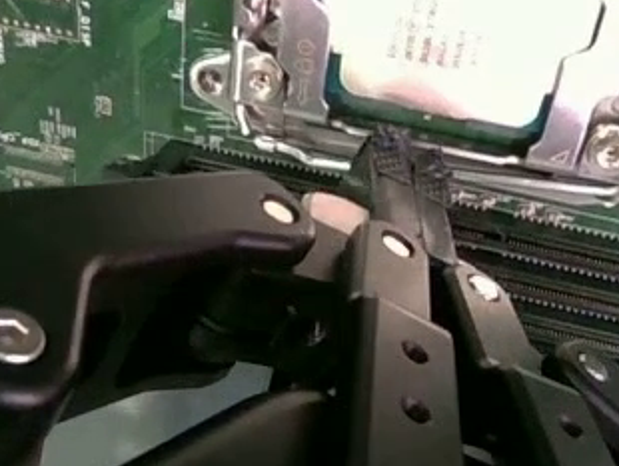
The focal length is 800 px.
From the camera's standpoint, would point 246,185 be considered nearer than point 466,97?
Yes

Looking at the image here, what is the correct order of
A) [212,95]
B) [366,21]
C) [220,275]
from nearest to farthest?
[220,275] < [366,21] < [212,95]

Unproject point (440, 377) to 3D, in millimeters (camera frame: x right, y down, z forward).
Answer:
(15, 16, 90)

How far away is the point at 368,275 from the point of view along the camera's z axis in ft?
0.347

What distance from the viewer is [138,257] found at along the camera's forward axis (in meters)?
0.090

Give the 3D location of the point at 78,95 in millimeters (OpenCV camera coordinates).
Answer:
(-51, -31, 179)

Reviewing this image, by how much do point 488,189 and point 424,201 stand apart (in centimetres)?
2.8

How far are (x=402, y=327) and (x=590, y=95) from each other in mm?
73

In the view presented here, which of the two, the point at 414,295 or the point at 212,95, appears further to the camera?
the point at 212,95

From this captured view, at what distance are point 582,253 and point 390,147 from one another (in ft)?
0.158

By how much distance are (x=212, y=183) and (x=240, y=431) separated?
0.042m

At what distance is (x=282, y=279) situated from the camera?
0.109 metres

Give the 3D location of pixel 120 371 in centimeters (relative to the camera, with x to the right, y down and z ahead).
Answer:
(-2.3, 1.7, 9.9)

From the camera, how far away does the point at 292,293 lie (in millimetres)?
110

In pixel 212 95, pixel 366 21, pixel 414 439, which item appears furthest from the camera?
pixel 212 95

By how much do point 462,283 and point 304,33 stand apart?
0.059 m

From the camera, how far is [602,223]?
16.3cm

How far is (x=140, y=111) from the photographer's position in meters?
0.177

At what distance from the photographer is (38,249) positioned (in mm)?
83

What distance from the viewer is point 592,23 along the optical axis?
0.138m

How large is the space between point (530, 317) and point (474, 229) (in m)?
0.025

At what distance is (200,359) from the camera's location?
0.354ft

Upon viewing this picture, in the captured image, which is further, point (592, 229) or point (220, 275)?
point (592, 229)
